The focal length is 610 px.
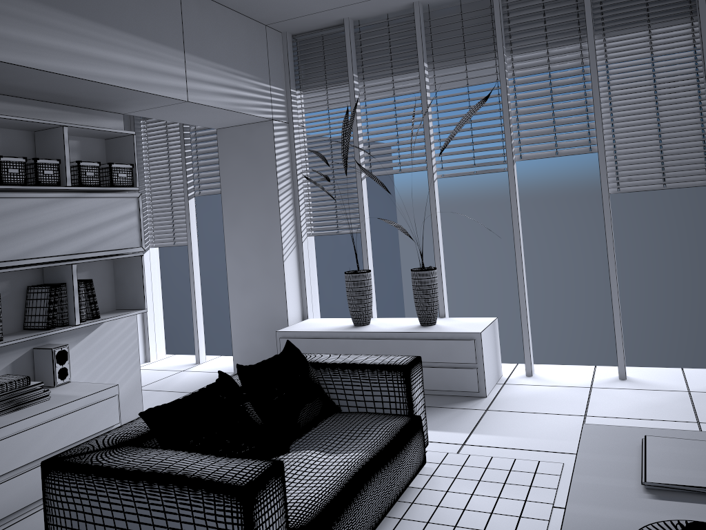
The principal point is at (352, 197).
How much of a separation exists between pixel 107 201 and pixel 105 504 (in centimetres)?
230

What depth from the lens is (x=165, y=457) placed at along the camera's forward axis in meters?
2.06

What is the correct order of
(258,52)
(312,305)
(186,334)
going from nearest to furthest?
(258,52) → (312,305) → (186,334)

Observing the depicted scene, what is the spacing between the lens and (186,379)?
5.42m

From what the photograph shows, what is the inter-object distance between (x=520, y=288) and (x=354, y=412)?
2.03 metres

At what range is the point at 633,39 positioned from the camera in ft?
14.7

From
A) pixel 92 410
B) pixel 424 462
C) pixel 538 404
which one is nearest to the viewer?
pixel 424 462

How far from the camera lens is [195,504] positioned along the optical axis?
6.09ft

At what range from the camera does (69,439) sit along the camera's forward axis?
10.5 feet

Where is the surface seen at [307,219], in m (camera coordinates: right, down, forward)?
(-0.42, 0.21, 5.59)

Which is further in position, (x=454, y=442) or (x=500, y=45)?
(x=500, y=45)

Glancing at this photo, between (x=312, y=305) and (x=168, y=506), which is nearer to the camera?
(x=168, y=506)

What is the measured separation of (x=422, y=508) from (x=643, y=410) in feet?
5.89

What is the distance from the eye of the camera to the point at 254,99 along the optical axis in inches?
199

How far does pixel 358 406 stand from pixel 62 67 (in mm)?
2430

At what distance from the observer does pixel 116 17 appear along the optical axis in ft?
12.2

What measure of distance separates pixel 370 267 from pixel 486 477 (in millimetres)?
2457

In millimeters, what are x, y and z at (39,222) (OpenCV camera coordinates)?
(-1791, 144, 3473)

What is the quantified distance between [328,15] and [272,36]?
56 cm

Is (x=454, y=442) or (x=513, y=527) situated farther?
(x=454, y=442)

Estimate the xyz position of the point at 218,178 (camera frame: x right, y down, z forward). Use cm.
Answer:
(-134, -19, 606)

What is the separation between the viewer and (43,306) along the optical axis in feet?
11.7

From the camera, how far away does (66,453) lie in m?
2.19
